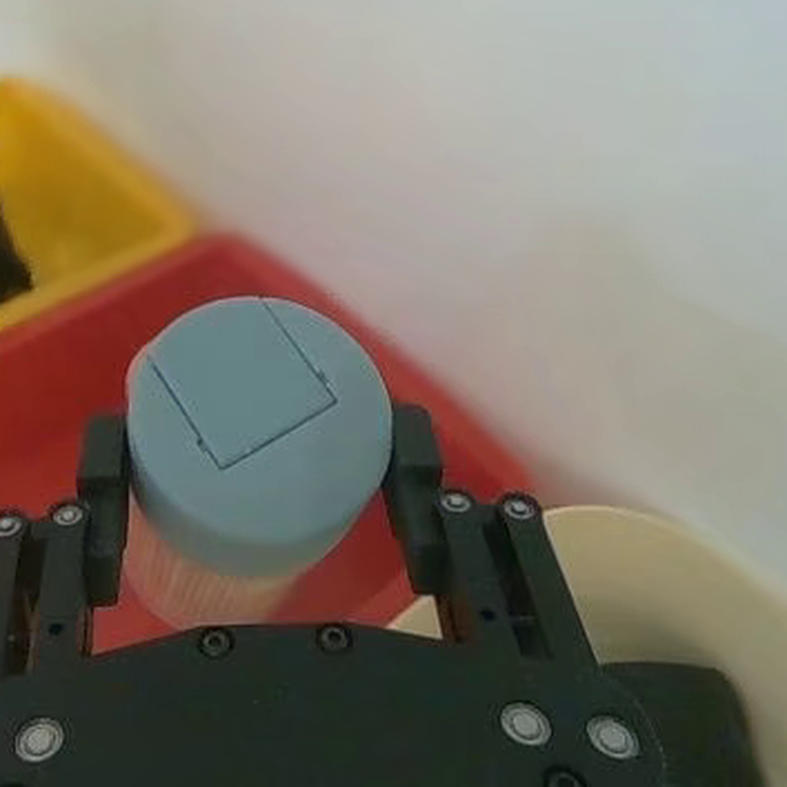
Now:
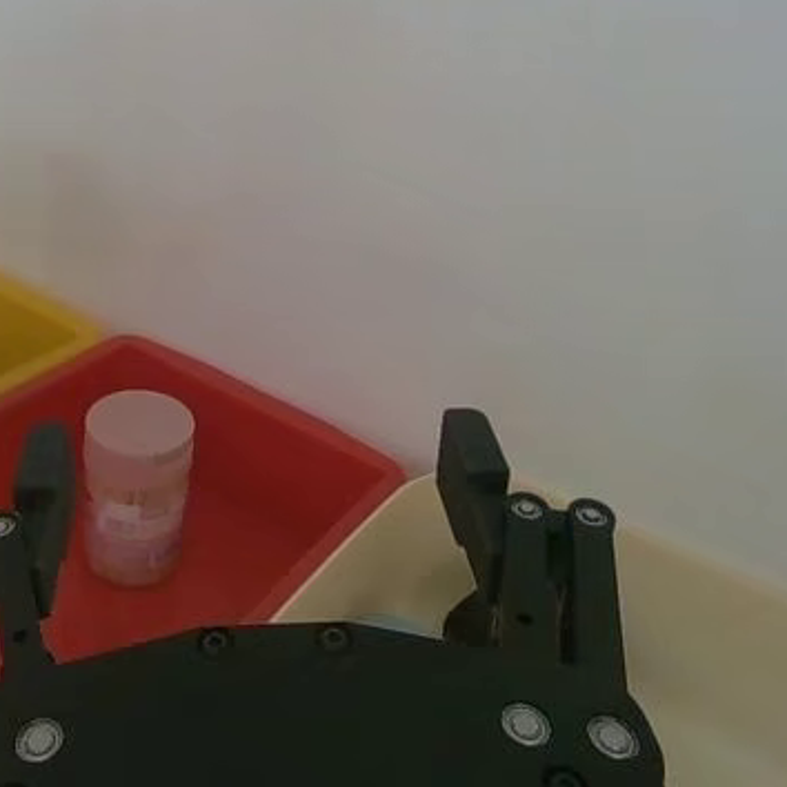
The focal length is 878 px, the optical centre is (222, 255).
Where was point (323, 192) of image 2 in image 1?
[478, 94]
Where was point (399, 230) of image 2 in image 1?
[582, 166]
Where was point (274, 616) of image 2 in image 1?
hidden
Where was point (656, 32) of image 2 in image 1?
out of view
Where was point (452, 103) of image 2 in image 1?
out of view
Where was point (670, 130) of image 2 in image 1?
out of view
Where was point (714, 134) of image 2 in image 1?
out of view
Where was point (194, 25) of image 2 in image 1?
out of view
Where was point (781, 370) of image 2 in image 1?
out of view
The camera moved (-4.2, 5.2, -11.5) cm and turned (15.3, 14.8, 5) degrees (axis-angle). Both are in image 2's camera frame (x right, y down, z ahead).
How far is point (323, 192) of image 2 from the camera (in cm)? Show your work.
Match in image 1: (478, 94)
Lens distortion: small
Corrected for the turn = (478, 94) rotated by (-15.3, -14.8, -5) degrees = (237, 322)
Shift in y = 322 - 192 = 130 px
Pixels from centre = 322 - 255 = 67 px
Depth = (focal length * move down - pixels from centre * move ahead) / shift = (878 * 5.2 - 67 * (-11.5)) / 130 = (4565.6 - (-770.5)) / 130 = 5336.1 / 130 = 41.0 cm
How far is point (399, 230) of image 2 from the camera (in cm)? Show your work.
Match in image 1: (582, 166)
Lens distortion: small
Corrected for the turn = (582, 166) rotated by (-15.3, -14.8, -5) degrees = (339, 381)
Shift in y = 381 - 230 = 151 px
Pixels from centre = 381 - 255 = 126 px
Depth = (focal length * move down - pixels from centre * move ahead) / shift = (878 * 5.2 - 126 * (-11.5)) / 151 = (4565.6 - (-1449)) / 151 = 6014.6 / 151 = 39.8 cm
